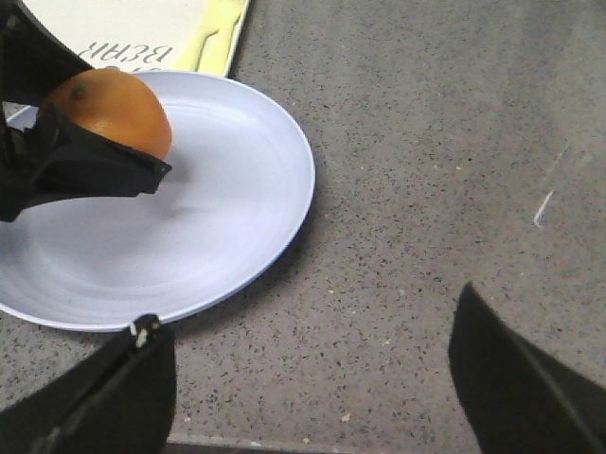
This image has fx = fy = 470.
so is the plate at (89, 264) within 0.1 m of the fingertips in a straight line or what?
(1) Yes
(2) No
(2)
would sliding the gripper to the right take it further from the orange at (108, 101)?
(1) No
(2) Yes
(2)
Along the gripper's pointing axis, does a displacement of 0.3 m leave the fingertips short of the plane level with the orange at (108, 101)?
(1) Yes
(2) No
(2)
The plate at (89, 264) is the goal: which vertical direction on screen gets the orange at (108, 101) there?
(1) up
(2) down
(2)
